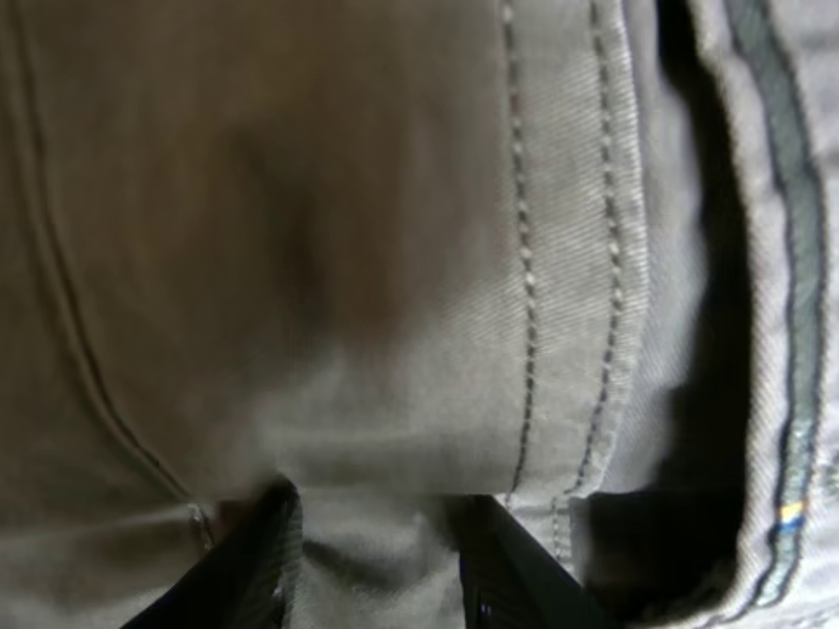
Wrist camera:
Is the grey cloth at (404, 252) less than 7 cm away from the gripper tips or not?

yes

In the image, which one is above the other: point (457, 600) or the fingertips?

the fingertips

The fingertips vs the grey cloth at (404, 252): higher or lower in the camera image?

lower

